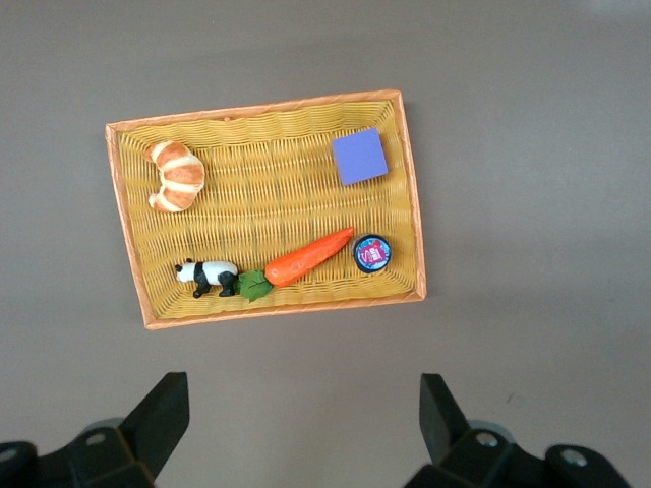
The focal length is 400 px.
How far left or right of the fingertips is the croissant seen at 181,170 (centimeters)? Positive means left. 18.9
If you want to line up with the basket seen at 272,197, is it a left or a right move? left
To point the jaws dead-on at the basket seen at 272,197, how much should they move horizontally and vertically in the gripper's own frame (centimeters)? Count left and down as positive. [7.4, -10.0]
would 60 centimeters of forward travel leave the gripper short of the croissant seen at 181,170 No
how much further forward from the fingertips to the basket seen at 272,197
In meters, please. 0.426
